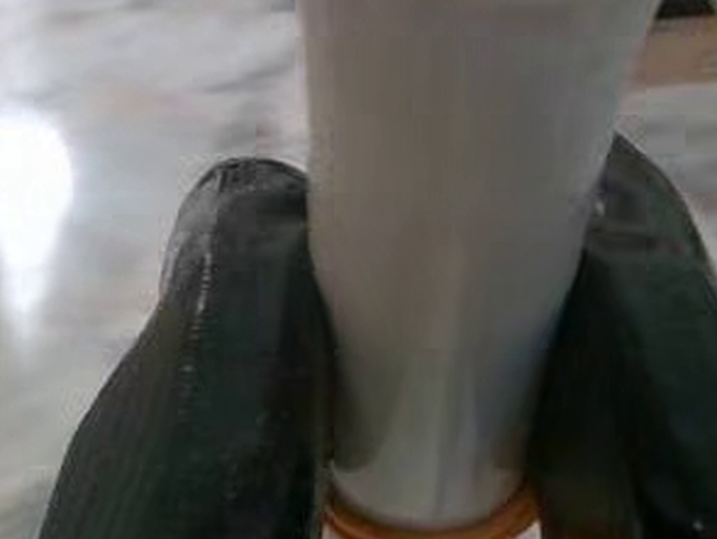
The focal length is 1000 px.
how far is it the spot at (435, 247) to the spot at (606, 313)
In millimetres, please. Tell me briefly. approx 15 mm
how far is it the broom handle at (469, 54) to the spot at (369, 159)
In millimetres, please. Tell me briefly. approx 10 mm
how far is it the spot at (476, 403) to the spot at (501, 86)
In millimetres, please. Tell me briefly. approx 30 mm
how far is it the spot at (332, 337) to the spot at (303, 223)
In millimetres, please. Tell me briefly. approx 9 mm
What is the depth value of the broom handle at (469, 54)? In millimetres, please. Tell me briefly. Roughly 59 mm from the viewpoint.
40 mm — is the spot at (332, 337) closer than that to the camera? No.
